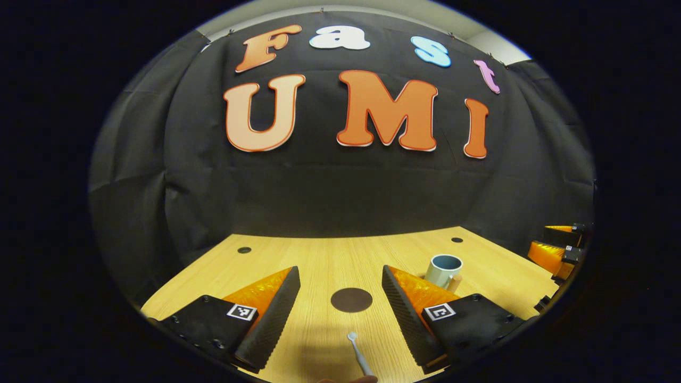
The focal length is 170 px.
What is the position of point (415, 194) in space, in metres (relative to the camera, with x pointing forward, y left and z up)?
(0.598, -0.282, 0.000)

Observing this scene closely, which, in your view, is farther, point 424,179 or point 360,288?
point 424,179

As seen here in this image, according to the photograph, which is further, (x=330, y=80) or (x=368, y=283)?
(x=330, y=80)

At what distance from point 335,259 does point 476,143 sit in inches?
28.38

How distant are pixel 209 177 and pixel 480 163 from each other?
1.106m

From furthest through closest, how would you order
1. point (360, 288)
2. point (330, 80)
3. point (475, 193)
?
1. point (475, 193)
2. point (330, 80)
3. point (360, 288)

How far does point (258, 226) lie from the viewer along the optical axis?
1.906ft

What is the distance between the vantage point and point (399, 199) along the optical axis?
1.970 feet

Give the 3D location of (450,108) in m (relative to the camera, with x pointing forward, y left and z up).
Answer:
(0.488, -0.441, 0.394)

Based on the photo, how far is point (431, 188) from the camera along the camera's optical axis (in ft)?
1.953

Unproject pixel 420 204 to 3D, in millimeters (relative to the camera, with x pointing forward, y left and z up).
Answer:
(613, -311, -40)

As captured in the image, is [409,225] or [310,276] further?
[409,225]

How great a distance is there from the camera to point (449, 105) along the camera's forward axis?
1.587 feet

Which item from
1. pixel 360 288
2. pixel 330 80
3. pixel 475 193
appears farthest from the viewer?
pixel 475 193

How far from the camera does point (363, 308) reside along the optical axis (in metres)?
0.233

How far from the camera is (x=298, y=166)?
53.3cm

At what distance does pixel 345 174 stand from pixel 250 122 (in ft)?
1.250

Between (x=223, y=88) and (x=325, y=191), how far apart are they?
0.606 metres

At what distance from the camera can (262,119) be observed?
45.8cm

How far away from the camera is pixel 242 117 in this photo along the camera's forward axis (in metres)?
0.446

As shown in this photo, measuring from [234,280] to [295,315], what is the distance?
6.67 inches

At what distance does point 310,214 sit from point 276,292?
0.504 meters

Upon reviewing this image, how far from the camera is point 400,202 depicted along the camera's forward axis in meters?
0.604
